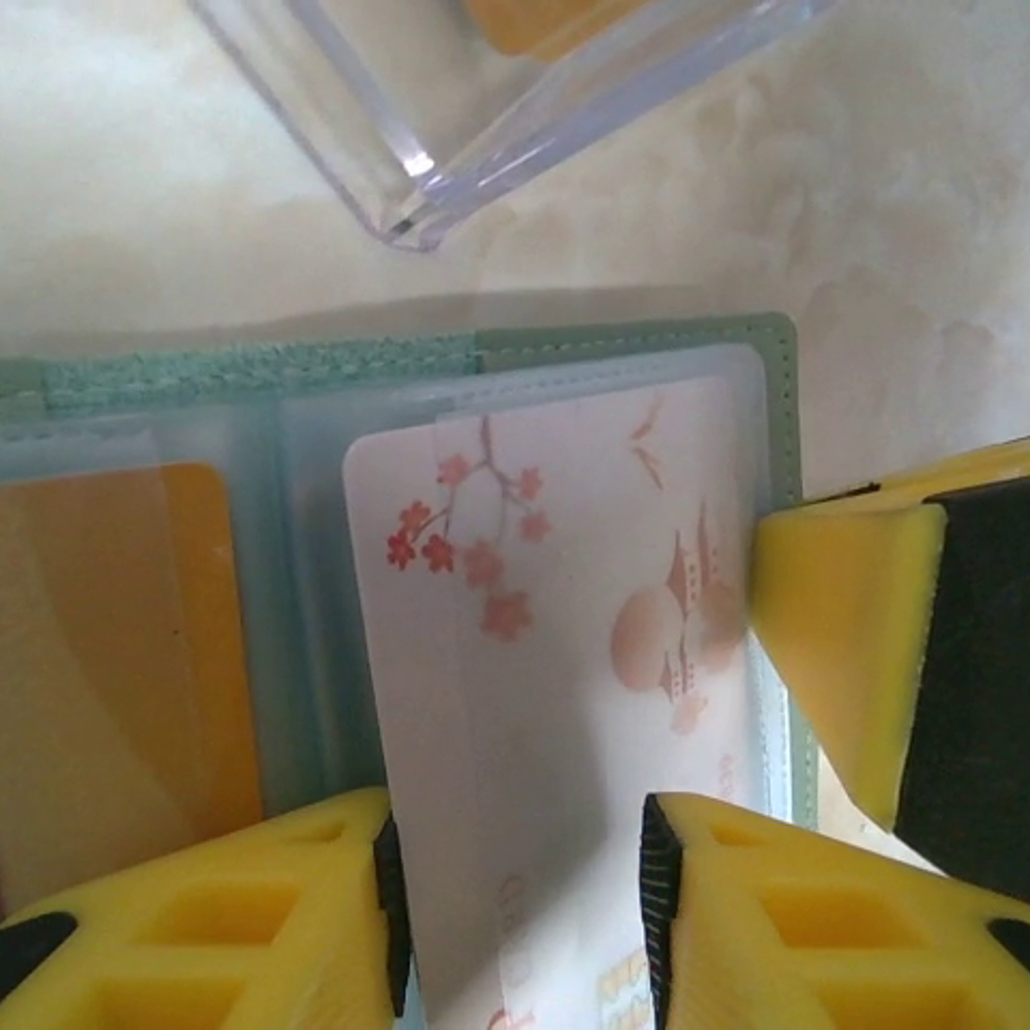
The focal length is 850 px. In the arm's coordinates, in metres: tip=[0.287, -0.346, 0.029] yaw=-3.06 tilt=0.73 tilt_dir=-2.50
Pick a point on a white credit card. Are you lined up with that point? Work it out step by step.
White credit card: pixel (541, 623)
Going straight down, the gripper lands at: (531, 830)
Error right in the image: about 0.002 m
Error up in the image: about 0.023 m
Image right, in the arm's axes = (cos(yaw), sin(yaw)) = (cos(-3.06), sin(-3.06)) = (-0.997, -0.082)
Image up, in the arm's axes = (-sin(yaw), cos(yaw)) = (0.082, -0.997)
Move = error right * image right + error up * image up = 0.002 * (-0.997, -0.082) + 0.023 * (0.082, -0.997) = (0.000, -0.023) m
Target = tip + move = (0.287, -0.346) + (0.000, -0.023) = (0.287, -0.369) m
Distance to move = sqrt(0.000^2 + (-0.023)^2) = 0.023 m
Lined up (within 0.02 m)? 0.023 >= 0.02, so no
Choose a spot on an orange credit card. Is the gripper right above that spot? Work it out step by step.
Orange credit card: pixel (46, 644)
Going straight down, the gripper lands at: (531, 830)
Error right in the image: about -0.045 m
Error up in the image: about 0.026 m
Image right, in the arm's axes = (cos(yaw), sin(yaw)) = (cos(-3.06), sin(-3.06)) = (-0.997, -0.082)
Image up, in the arm's axes = (-sin(yaw), cos(yaw)) = (0.082, -0.997)
Move = error right * image right + error up * image up = -0.045 * (-0.997, -0.082) + 0.026 * (0.082, -0.997) = (0.047, -0.022) m
Target = tip + move = (0.287, -0.346) + (0.047, -0.022) = (0.334, -0.368) m
Distance to move = sqrt(0.047^2 + (-0.022)^2) = 0.052 m
Lined up (within 0.02 m)? 0.052 >= 0.02, so no
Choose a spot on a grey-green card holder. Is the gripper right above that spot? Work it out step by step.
Grey-green card holder: pixel (627, 344)
Going straight down, the gripper lands at: (531, 830)
Error right in the image: about 0.025 m
Error up in the image: about 0.056 m
Image right, in the arm's axes = (cos(yaw), sin(yaw)) = (cos(-3.06), sin(-3.06)) = (-0.997, -0.082)
Image up, in the arm's axes = (-sin(yaw), cos(yaw)) = (0.082, -0.997)
Move = error right * image right + error up * image up = 0.025 * (-0.997, -0.082) + 0.056 * (0.082, -0.997) = (-0.020, -0.058) m
Target = tip + move = (0.287, -0.346) + (-0.020, -0.058) = (0.267, -0.404) m
Distance to move = sqrt((-0.020)^2 + (-0.058)^2) = 0.061 m
Lined up (within 0.02 m)? 0.061 >= 0.02, so no
